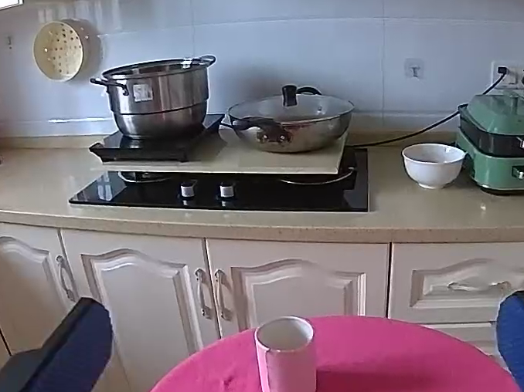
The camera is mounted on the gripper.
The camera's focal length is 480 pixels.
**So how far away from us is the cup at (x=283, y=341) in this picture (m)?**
0.64 m.

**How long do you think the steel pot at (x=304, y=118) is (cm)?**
30 cm.

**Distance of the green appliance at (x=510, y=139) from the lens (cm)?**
101 cm.

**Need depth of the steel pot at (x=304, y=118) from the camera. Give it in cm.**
113 cm.

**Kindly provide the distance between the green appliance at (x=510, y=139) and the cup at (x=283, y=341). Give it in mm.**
687 mm.

